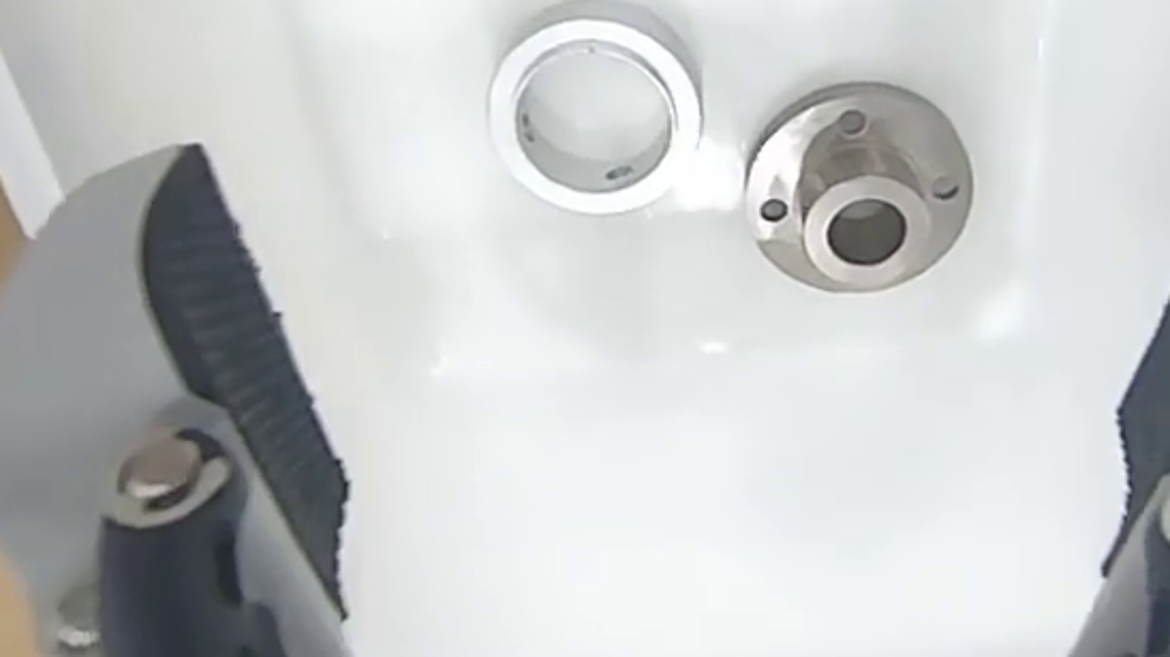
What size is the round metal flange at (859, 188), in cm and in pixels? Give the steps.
Actual size ~ 5.4 cm
Edge pixels: (752, 224), (965, 153)
Size in pixels = sqrt((965 - 752)**2 + (224 - 153)**2) = 225 px
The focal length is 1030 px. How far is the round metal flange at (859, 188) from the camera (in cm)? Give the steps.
Depth = focal length * actual size / size in pixels = 1030 * 5.4 / 225 = 24.7 cm
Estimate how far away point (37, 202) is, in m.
0.231
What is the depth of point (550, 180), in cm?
24.4
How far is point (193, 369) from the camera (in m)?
0.097
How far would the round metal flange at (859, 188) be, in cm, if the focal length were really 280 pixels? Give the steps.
Depth = focal length * actual size / size in pixels = 280 * 5.4 / 225 = 6.7 cm
